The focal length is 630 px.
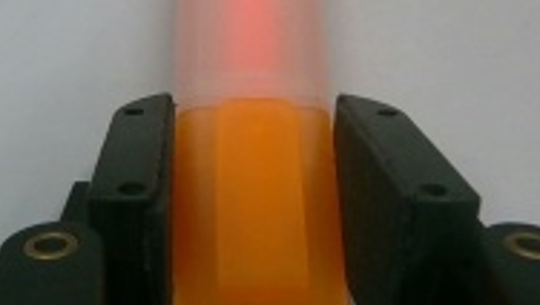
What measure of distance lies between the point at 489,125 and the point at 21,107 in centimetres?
9.0

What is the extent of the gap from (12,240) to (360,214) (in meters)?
0.045

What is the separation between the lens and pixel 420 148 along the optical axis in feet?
0.284

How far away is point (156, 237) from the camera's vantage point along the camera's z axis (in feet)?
0.242

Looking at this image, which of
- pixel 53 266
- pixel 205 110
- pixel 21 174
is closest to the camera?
pixel 53 266

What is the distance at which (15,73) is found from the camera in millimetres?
123

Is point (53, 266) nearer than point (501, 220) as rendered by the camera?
Yes

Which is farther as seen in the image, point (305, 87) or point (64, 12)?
point (64, 12)

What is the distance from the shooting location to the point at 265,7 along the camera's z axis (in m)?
0.101

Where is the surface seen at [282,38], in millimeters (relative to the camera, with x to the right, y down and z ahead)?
(2, -18, 100)

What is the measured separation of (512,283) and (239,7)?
2.27 inches

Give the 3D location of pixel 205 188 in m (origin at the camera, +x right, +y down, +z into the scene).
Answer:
(-0.009, 0.005, 0.085)

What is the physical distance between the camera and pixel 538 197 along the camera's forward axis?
11.6 centimetres

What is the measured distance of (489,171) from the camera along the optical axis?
0.118 meters

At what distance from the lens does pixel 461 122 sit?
4.81 inches

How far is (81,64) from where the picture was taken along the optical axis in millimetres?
124
